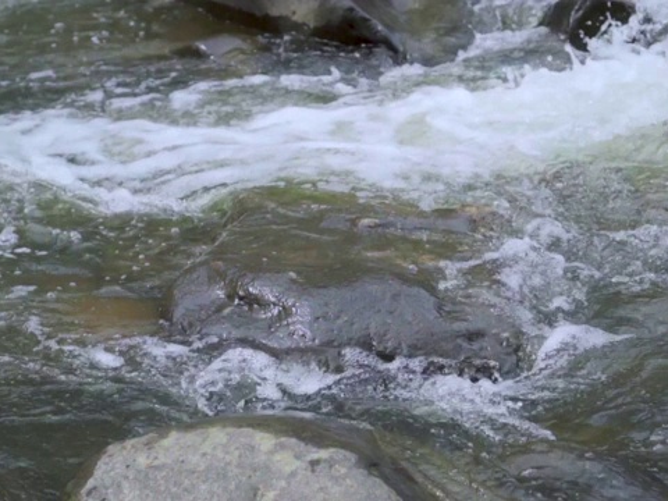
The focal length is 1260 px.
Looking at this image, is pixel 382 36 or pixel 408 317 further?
pixel 382 36

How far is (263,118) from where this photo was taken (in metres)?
7.22

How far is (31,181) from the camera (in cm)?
649

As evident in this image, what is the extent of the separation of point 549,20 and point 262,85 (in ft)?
7.01

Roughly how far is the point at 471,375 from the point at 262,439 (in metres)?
1.18

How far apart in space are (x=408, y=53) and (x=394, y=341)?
12.6ft

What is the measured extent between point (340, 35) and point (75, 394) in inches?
173

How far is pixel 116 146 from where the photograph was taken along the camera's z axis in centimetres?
696

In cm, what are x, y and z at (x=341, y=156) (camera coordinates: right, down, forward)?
(4, -49, 662)

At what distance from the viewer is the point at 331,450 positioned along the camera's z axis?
361 cm

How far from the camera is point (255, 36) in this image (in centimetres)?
858

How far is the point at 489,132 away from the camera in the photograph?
6.90 m

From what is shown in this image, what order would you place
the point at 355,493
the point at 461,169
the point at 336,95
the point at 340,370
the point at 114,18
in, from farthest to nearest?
the point at 114,18, the point at 336,95, the point at 461,169, the point at 340,370, the point at 355,493

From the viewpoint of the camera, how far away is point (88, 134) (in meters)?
7.12

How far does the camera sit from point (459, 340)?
4723mm

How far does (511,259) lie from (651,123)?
192cm

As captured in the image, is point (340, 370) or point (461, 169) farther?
point (461, 169)

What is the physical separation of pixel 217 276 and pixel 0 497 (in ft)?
5.00

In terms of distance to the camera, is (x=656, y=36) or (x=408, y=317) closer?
(x=408, y=317)

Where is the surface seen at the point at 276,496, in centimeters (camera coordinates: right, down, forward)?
(-16, 67, 344)

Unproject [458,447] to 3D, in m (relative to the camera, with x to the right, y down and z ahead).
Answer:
(0.41, 0.65, 4.19)

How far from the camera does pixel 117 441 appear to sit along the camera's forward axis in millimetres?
4049

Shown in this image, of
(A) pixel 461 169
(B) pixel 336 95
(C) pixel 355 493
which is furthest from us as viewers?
(B) pixel 336 95
